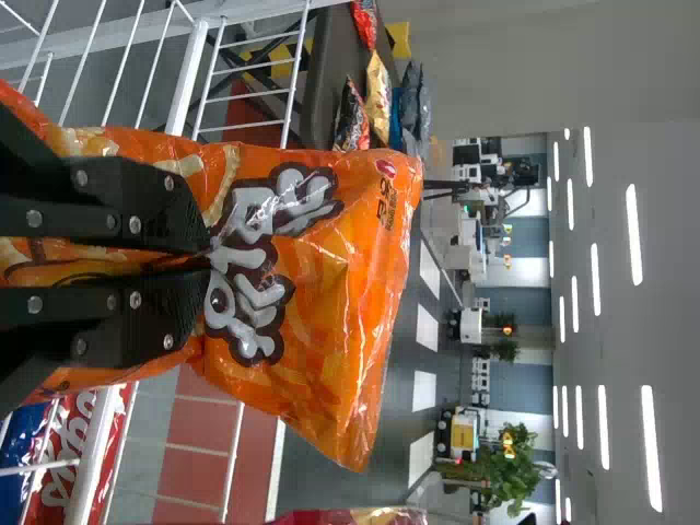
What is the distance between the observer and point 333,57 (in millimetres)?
1096

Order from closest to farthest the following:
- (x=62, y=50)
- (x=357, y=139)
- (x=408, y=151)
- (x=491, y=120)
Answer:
(x=62, y=50), (x=357, y=139), (x=408, y=151), (x=491, y=120)

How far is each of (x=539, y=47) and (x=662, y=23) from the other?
1.312ft

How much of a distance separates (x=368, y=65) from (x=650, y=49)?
112.8cm

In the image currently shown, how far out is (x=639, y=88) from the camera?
1.77 m

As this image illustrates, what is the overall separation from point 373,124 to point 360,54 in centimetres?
20.9

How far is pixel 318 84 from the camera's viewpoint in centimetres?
101.9

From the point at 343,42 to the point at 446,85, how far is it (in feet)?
2.99

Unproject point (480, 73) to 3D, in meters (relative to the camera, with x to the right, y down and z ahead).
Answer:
(0.543, -0.806, 1.851)

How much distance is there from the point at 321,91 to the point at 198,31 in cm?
70.4

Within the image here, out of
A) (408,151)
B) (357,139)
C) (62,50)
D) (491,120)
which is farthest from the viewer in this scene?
(491,120)

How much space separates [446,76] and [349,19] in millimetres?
808

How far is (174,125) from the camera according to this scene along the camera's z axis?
32.6 cm

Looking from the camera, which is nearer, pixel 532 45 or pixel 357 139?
pixel 357 139

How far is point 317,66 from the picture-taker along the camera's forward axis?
103.4cm

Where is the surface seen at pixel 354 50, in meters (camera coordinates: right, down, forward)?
(0.000, -0.609, 1.246)

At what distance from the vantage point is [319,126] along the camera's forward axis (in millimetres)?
1015

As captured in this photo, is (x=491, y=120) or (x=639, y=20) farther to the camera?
(x=491, y=120)

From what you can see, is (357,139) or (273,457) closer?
(357,139)

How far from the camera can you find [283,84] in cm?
200.8

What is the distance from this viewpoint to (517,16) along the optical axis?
1591mm

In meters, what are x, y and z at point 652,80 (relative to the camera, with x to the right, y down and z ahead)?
(1.209, -0.733, 1.735)

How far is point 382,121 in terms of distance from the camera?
1.34 m
